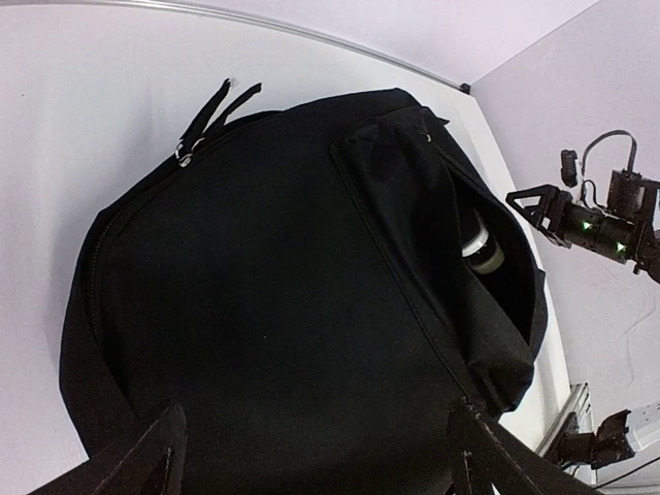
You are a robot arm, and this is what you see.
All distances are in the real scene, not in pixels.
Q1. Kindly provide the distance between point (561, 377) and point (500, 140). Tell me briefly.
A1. Roughly 0.536 metres.

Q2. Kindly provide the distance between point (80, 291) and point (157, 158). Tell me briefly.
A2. Roughly 0.170 metres.

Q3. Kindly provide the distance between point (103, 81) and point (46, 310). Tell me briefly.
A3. Roughly 0.203 metres.

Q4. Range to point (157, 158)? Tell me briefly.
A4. 0.264 metres.

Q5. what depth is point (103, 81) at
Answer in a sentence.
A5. Point (103, 81) sits about 0.252 metres away.

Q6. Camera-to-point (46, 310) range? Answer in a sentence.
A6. The camera is 0.183 metres from point (46, 310).

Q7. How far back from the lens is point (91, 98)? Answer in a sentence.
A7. Its depth is about 0.242 metres.

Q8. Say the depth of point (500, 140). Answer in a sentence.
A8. The camera is 0.712 metres from point (500, 140).

